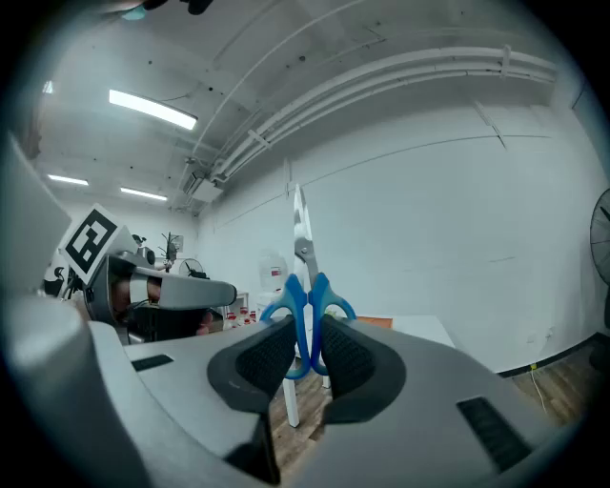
Prompt: Roughly how far is the point at (213, 174) from the point at (230, 217) in the actual scene?
Response: 92 cm or so.

Prompt: Camera distance of the point at (230, 217)?
Response: It's 280 cm away.

Prompt: Okay, the point at (213, 138) versus the point at (213, 174): which one's closer to the camera?
Response: The closer one is the point at (213, 138).

Prompt: farther from camera: the point at (274, 194) or the point at (256, 312)?
Response: The point at (274, 194) is further.

Prompt: quick q: the point at (321, 137) farther from cam than the point at (215, 207)? Answer yes or no.
Response: no

Prompt: Say how far the point at (213, 138) is from the point at (274, 194).
Response: Around 160 cm, point to point.

